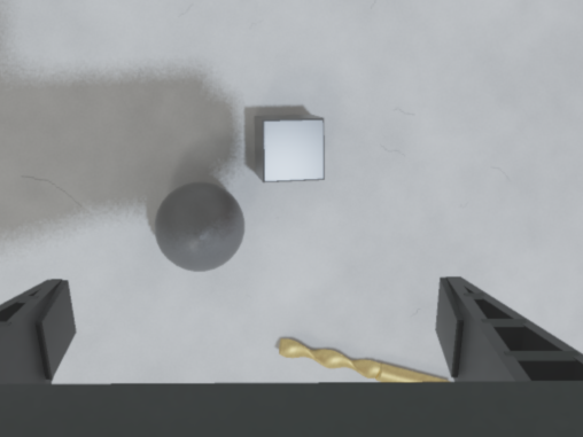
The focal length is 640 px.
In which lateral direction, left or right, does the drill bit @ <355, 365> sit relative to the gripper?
Right.
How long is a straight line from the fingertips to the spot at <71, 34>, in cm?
Roughly 20.2 cm.
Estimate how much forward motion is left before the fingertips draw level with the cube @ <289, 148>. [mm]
Roughly 152 mm.
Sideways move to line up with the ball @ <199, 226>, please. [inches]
1.3 in left.
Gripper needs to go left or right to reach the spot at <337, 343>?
Right.
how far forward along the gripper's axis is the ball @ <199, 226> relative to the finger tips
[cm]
Roughly 12.4 cm.
